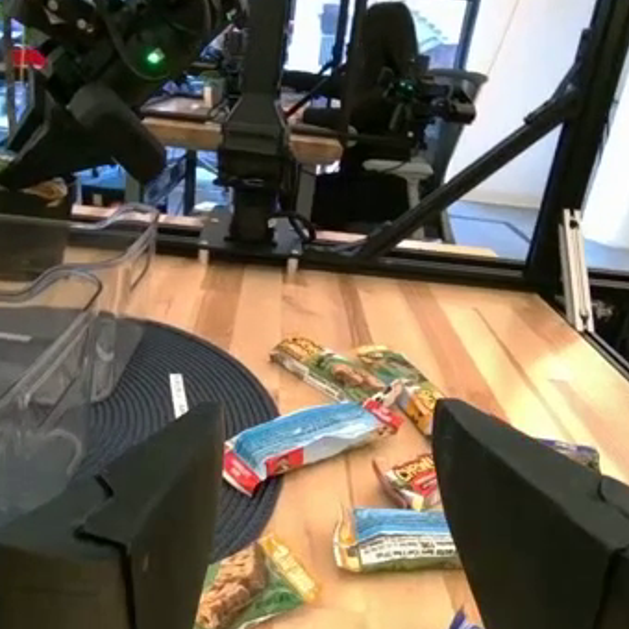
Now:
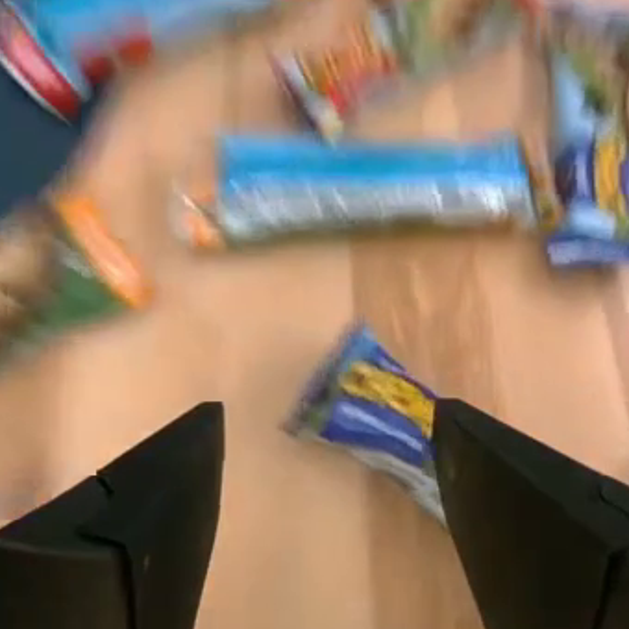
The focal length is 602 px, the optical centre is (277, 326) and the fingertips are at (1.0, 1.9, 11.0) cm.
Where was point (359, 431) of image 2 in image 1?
out of view
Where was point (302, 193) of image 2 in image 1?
[408, 536]
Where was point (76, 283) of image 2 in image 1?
[277, 584]
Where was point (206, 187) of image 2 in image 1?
[347, 533]
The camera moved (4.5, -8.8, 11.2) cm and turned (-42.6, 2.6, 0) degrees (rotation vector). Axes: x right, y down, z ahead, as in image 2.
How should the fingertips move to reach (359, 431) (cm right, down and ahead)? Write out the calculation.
Same point in image 1: out of view, so can't triangulate
Estimated depth ~ 16.2 cm
Right of the camera = (x - centre x) * depth / focal length = (359 - 277) * 16.2 / 602 = 2.2 cm
Down from the camera = (y - centre y) * depth / focal length = (431 - 326) * 16.2 / 602 = 2.8 cm
Offset = (right, down, depth) - fingertips = (2.2, 2.8, 16.2) - (1.0, 1.9, 11.0) = (1.2, 0.9, 5.2) cm
Between the fingers? no
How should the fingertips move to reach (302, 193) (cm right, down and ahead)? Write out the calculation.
Same point in image 1: (408, 536)
Lens distortion: small
Corrected for the turn = (408, 536) rotated by (42.6, -2.6, 0) degrees = (382, 66)
Shift in y = 66 - 193 = -127 px
Pixels from centre = 66 - 326 = -260 px
Depth = (focal length * move down - pixels from centre * move ahead) / shift = (602 * (-8.8) - (-260) * 11.2) / (-127) = (-5297.6 - (-2912)) / (-127) = -2385.6 / (-127) = 18.8 cm
Right of the camera = (x - centre x) * depth / focal length = (302 - 277) * 18.8 / 602 = 0.8 cm
Down from the camera = (y - centre y) * depth / focal length = (193 - 326) * 18.8 / 602 = -4.2 cm
Offset = (right, down, depth) - fingertips = (0.8, -4.2, 18.8) - (1.0, 1.9, 11.0) = (-0.2, -6.1, 7.8) cm
Between the fingers? no
